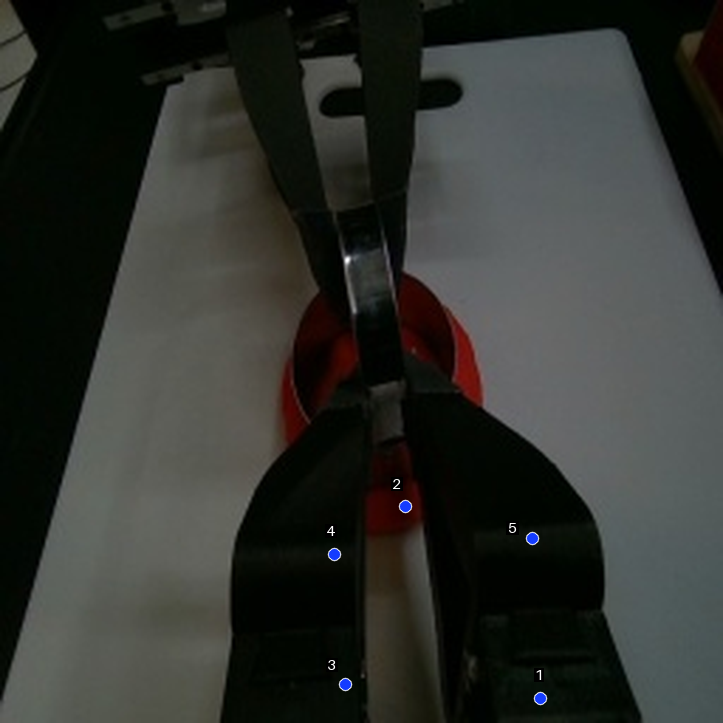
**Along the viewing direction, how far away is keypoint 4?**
2.8in

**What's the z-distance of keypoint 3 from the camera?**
2.6in

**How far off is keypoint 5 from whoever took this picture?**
2.9in

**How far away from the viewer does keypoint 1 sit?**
2.5in

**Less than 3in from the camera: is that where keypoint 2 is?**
no

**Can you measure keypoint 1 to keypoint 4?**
1.3in

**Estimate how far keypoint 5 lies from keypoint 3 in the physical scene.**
1.4in

